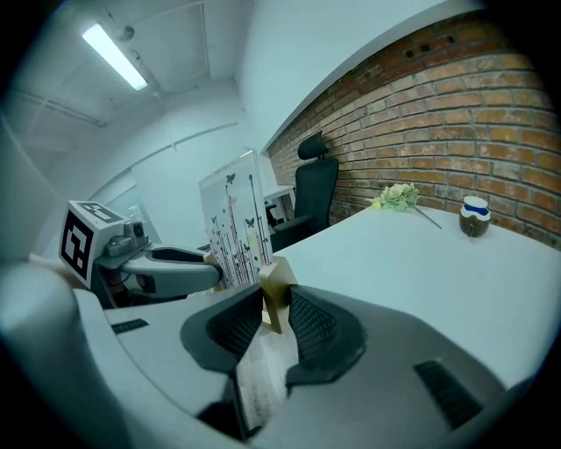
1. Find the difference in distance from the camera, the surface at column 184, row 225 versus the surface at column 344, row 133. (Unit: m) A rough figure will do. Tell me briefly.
1.5 meters.
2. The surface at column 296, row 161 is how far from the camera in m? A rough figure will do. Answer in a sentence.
The camera is 1.5 meters from the surface at column 296, row 161.
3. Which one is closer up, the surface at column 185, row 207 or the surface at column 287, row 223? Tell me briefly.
The surface at column 287, row 223, it seems.
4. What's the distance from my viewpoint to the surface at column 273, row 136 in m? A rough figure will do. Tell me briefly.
About 1.5 meters.
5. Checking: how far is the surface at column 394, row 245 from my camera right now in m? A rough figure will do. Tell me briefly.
0.3 meters.
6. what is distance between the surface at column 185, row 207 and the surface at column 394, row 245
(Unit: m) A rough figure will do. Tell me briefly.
Just about 2.8 meters.
